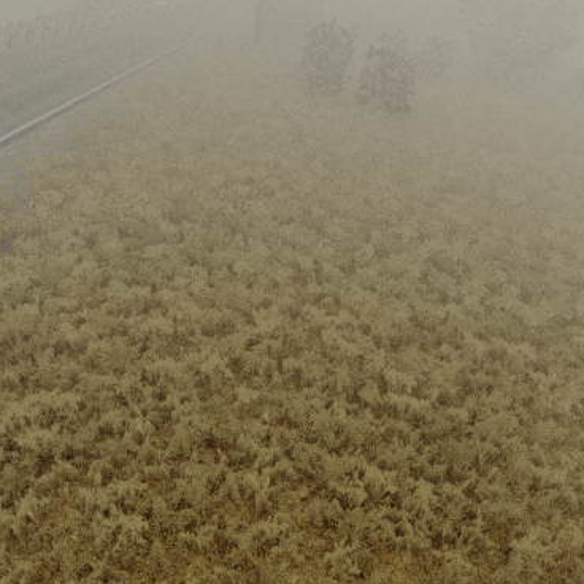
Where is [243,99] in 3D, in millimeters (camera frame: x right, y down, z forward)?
(-2451, -9978, 27336)

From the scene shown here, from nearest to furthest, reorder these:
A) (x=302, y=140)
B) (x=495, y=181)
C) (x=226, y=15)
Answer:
(x=495, y=181) < (x=302, y=140) < (x=226, y=15)

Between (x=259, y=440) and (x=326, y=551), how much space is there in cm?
202

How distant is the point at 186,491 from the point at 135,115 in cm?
1839

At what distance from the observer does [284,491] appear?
7567 mm

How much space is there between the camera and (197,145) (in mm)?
19373

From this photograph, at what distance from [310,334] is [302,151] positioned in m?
10.9

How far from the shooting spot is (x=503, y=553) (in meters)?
6.96

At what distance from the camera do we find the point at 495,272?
13391 mm

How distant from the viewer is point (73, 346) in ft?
32.0

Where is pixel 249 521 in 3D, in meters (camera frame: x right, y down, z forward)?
(-0.59, 3.29, 7.10)

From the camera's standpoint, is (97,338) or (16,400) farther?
(97,338)

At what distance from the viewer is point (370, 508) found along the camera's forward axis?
7316 mm

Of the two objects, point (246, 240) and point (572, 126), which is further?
point (572, 126)

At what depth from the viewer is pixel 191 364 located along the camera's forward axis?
932 cm

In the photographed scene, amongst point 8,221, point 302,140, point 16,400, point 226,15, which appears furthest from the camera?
point 226,15

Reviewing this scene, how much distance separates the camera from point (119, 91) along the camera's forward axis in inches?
1011

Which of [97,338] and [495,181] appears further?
[495,181]

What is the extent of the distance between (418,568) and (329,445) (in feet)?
7.38

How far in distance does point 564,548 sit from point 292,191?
13.0 m

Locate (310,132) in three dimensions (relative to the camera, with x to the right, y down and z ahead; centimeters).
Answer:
(85, -687, 2255)
